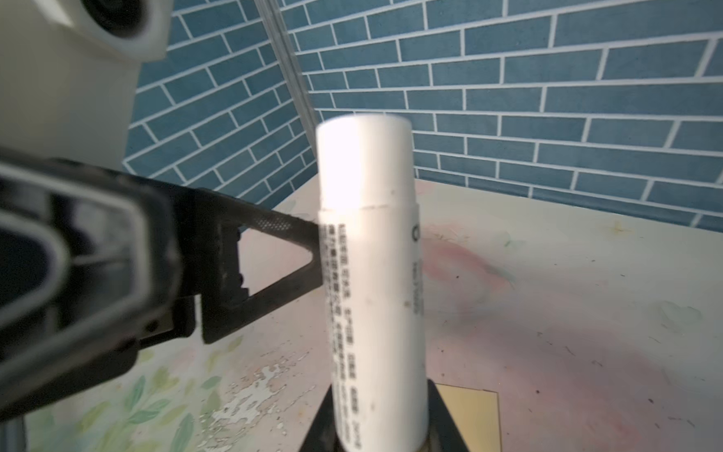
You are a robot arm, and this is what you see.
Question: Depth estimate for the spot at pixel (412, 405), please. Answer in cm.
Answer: 5.9

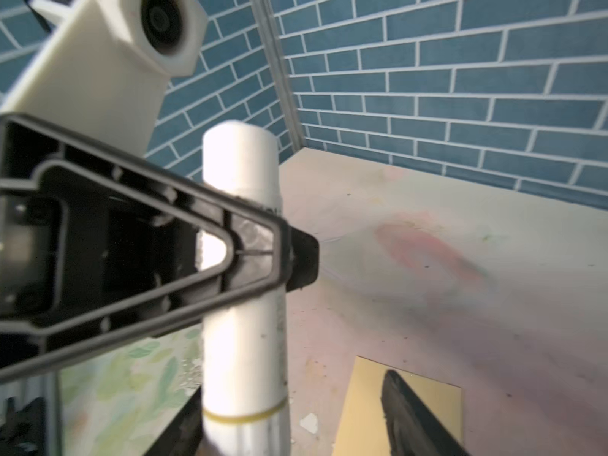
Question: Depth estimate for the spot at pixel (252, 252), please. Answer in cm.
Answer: 6.0

